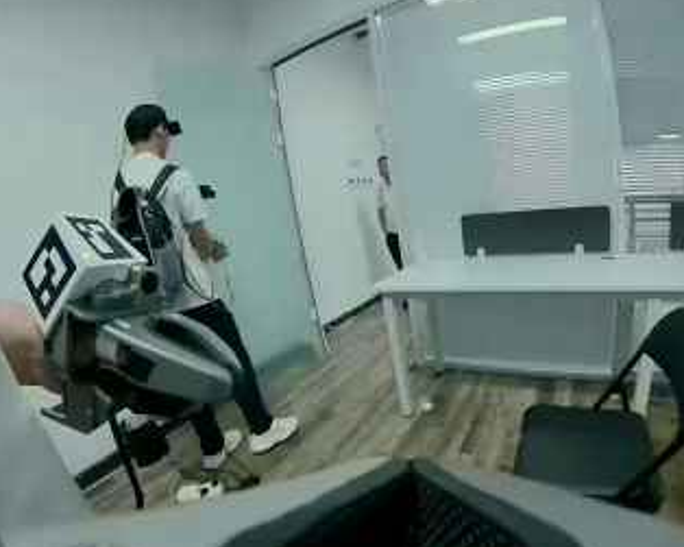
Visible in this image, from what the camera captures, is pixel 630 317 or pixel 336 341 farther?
pixel 336 341

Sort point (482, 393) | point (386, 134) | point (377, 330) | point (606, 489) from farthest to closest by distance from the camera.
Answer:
point (377, 330)
point (386, 134)
point (482, 393)
point (606, 489)

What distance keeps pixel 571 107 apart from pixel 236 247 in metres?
2.174

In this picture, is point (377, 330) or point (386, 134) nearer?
point (386, 134)

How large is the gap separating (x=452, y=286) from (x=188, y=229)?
117.7 centimetres

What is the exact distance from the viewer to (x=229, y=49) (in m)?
2.290

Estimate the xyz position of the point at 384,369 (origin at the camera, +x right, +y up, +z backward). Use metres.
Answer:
(0.288, -0.679, -2.241)

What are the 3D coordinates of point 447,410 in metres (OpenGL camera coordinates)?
(0.554, -0.747, -1.609)

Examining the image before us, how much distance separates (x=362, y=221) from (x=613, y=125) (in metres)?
2.431

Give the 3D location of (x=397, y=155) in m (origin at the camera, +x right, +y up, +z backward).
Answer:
(0.320, 0.721, -1.929)

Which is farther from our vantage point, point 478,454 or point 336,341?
point 336,341

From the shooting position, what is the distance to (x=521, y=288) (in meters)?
1.103

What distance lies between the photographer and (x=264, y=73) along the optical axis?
241.6cm

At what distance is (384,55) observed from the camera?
183.0cm

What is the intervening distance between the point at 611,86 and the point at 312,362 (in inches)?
105.03

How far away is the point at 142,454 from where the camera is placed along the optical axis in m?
1.673

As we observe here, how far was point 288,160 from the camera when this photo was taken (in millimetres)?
2566

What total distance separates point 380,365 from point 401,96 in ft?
5.901

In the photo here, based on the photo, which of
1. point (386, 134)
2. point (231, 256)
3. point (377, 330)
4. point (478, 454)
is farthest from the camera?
point (377, 330)

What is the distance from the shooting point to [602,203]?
128.0 centimetres

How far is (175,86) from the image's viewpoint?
1.982m

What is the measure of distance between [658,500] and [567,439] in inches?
12.19

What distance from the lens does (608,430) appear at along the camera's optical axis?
2.264 feet
